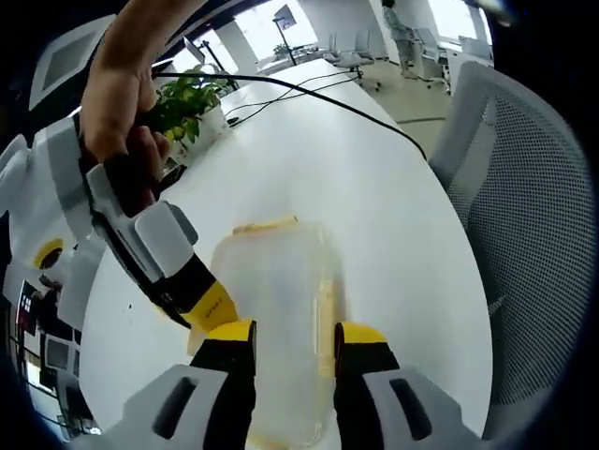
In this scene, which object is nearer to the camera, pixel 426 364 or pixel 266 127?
pixel 426 364

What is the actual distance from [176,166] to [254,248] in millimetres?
602

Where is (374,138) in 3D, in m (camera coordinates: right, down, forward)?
(0.138, -0.163, 0.299)

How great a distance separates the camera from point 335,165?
292 mm

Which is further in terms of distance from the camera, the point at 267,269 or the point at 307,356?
the point at 267,269

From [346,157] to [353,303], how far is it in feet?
0.729

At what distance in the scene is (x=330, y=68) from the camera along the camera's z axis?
29.70 inches

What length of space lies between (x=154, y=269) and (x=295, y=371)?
0.156 meters

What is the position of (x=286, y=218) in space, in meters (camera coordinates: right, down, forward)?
(-0.012, -0.017, 0.264)

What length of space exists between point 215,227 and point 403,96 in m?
2.828

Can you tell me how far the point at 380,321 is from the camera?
15.5 centimetres

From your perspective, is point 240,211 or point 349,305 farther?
point 240,211

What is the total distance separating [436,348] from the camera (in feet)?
0.388

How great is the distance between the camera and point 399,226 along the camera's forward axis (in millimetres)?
199

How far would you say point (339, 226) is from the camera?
0.229m

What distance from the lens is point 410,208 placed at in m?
0.205

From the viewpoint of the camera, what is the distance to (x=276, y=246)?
246 mm
